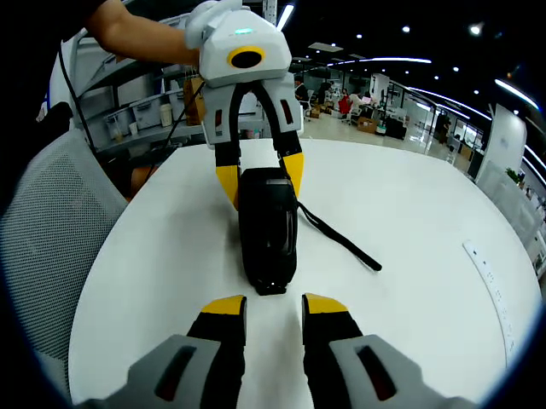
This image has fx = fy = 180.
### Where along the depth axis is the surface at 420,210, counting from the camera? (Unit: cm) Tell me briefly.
25.7 cm or so.

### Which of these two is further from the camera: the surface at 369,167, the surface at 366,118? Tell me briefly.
Farther: the surface at 366,118

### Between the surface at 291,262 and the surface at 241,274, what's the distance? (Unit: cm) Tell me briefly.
approx 5.7 cm

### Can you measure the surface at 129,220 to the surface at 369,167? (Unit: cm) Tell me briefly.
It comes to 49.3 cm.

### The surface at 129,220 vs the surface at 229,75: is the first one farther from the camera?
Yes

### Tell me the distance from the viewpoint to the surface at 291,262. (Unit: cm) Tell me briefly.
That's 13.9 cm.

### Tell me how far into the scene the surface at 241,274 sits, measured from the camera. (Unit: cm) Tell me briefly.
The camera is 16.5 cm from the surface at 241,274.

